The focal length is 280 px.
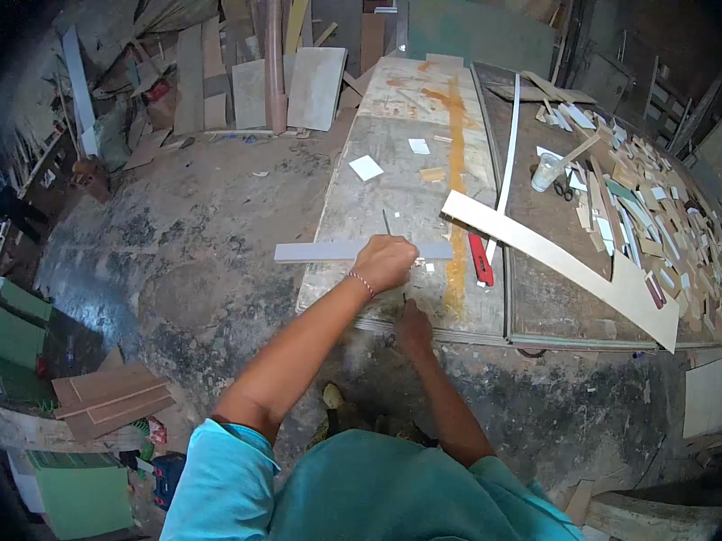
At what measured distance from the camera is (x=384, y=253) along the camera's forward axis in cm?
36.8

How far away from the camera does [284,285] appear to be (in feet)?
4.736

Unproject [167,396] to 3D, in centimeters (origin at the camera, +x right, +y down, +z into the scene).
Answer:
(-111.0, 70.1, 117.1)

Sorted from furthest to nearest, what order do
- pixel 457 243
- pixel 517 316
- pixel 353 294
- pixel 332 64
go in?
pixel 332 64 → pixel 457 243 → pixel 517 316 → pixel 353 294

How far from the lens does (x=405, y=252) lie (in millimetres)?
370

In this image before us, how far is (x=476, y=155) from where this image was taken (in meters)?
0.717

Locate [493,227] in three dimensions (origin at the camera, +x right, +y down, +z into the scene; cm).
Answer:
(28.8, -9.7, 55.1)

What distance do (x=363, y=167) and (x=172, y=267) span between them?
5.047 ft

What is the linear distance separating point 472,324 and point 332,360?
35.19 inches

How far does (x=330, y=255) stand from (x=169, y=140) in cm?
269.8

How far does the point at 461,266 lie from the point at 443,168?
0.295m

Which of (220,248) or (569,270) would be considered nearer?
(569,270)

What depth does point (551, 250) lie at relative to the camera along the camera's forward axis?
1.716 feet

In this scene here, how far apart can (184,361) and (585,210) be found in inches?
74.19

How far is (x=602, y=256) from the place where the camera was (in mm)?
506

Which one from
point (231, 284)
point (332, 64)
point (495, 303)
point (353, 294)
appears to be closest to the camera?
point (353, 294)

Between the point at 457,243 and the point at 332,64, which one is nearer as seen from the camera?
the point at 457,243

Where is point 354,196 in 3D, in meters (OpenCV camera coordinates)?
(-0.017, -0.184, 0.671)

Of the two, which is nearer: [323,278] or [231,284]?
[323,278]

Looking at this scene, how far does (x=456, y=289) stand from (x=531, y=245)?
0.203 metres

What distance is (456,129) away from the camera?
764mm

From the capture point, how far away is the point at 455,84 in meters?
0.892

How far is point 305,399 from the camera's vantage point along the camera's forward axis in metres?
1.177
